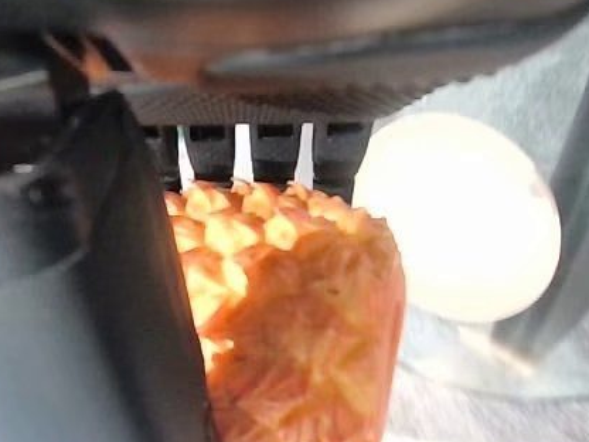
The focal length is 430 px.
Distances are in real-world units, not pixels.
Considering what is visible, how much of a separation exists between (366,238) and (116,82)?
0.076 metres

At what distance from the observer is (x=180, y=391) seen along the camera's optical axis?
0.066m

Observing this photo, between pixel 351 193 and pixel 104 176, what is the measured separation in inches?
4.20

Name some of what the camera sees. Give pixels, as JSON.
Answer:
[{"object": "pineapple", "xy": [296, 330]}, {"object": "plate", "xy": [459, 237]}]

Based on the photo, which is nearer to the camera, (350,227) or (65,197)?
(65,197)

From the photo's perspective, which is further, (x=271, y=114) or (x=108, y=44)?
(x=271, y=114)

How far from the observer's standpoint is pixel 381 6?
1.88 inches

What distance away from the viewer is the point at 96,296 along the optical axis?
0.051 metres

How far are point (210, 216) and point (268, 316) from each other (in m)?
0.035

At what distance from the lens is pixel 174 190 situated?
13.3 centimetres

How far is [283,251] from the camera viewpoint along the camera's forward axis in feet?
0.357

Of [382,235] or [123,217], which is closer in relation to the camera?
[123,217]

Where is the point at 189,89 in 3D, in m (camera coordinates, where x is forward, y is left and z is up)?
(0.069, 0.018, 0.021)

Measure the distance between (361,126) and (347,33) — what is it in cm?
6.8

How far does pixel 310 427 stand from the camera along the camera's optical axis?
0.308 ft

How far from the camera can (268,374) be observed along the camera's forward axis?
0.094 m

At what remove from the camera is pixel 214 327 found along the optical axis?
98 mm

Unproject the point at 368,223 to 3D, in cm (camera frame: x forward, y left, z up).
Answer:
(11.9, -1.9, -0.1)
